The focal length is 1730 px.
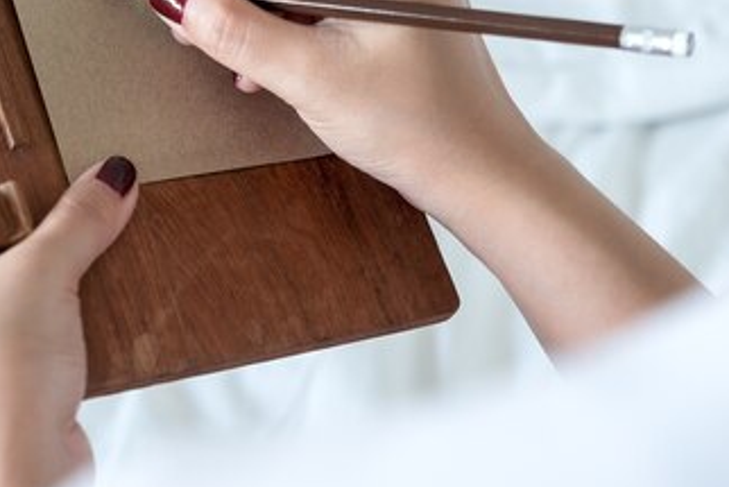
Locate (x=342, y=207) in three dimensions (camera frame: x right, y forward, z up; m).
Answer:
(-0.01, 0.75, 0.02)

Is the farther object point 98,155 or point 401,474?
point 98,155

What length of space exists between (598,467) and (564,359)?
0.32 metres

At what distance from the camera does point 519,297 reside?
0.73 meters

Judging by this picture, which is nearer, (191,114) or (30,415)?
(30,415)

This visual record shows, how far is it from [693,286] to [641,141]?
1.40 feet

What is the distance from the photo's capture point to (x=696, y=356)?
15.9 inches

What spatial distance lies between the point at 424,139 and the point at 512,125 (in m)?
0.05

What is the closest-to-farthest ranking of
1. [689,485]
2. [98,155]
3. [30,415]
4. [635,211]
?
[689,485] → [30,415] → [98,155] → [635,211]

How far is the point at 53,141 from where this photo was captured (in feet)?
2.30

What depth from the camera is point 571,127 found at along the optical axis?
1.13 meters

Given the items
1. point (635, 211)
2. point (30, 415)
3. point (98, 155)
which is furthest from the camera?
point (635, 211)

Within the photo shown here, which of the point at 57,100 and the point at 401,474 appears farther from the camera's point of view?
the point at 57,100

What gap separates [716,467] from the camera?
0.39 m

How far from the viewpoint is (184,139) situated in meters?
0.73

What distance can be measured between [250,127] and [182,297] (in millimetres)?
96

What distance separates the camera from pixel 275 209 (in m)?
0.73

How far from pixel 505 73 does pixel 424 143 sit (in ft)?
1.40

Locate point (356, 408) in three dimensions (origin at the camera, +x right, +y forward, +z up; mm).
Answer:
(-5, 961, -91)

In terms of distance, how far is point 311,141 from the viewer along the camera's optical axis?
0.76 m

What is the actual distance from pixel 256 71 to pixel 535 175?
129 millimetres

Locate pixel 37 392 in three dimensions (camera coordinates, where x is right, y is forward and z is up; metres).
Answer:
(-0.11, 0.59, -0.05)

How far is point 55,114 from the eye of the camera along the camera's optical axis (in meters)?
0.71
